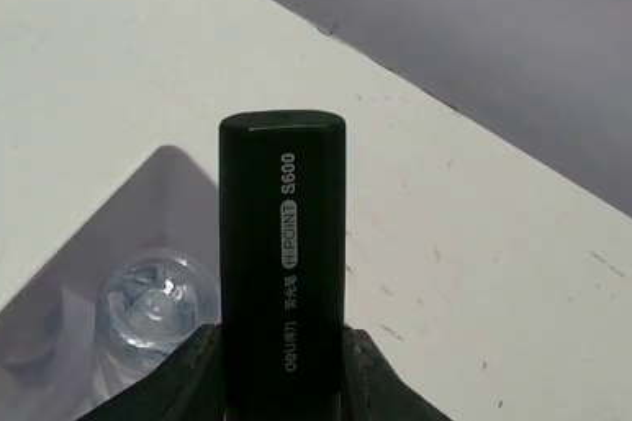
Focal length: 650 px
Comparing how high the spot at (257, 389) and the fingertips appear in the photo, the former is lower.
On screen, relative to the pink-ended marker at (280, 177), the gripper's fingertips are lower.
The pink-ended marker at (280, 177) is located 0.05 m from the end effector's fingertips.
